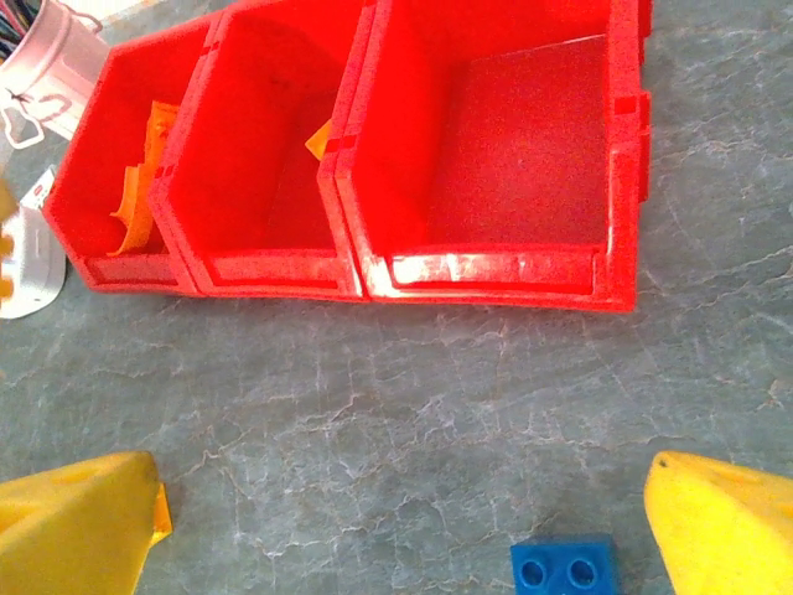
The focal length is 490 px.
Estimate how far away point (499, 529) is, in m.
0.209
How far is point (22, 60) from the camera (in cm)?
35.5
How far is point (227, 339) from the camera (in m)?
0.318
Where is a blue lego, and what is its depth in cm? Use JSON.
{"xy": [576, 564], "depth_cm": 15.8}
